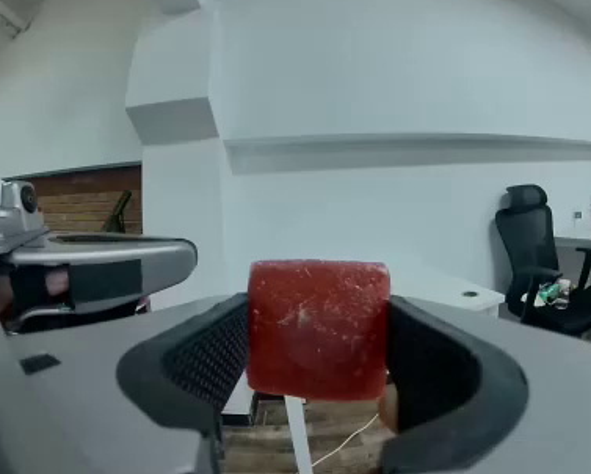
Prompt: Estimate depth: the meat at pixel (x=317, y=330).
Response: 11 centimetres

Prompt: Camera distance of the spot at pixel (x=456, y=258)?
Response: 129 centimetres

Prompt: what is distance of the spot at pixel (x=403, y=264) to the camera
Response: 128 centimetres

